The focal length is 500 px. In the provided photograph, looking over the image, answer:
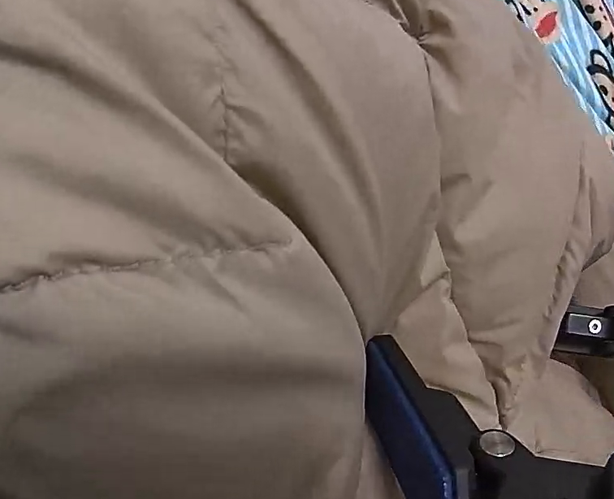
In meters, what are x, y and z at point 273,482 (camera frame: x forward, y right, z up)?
(0.075, -0.004, -0.037)

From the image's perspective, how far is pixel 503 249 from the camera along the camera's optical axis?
12.9 centimetres

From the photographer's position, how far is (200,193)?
0.072 meters

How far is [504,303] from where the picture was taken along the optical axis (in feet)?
0.427

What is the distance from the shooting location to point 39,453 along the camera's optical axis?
57 millimetres

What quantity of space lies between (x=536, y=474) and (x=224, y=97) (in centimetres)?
8.2

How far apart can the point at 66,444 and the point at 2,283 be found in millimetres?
24

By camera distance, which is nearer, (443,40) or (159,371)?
(159,371)

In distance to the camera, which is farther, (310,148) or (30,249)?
(310,148)

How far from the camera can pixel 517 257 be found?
0.131 metres

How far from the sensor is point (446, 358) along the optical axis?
117mm

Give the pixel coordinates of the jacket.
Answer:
(168,110)

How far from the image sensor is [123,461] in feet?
0.202

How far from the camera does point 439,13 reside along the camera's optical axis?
124 millimetres

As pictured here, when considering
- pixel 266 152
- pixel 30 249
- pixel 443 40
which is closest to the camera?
pixel 30 249

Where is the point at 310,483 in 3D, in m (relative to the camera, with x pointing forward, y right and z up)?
(0.080, 0.002, -0.040)
